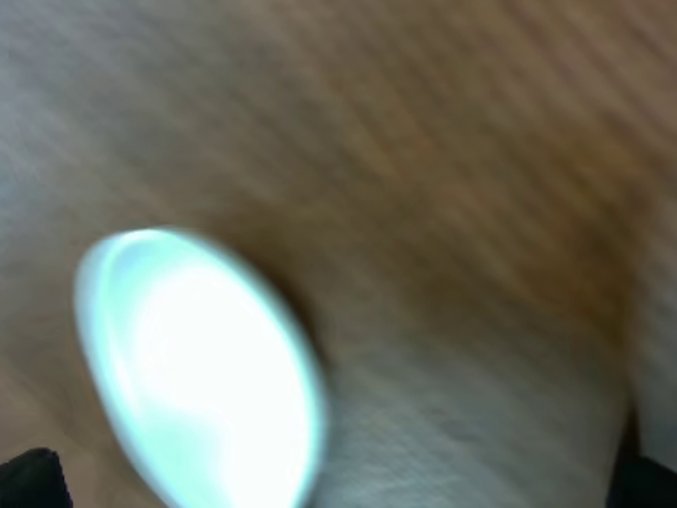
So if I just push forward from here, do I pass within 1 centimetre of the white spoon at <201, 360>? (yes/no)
No
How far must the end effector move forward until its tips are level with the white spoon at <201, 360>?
0.7 centimetres
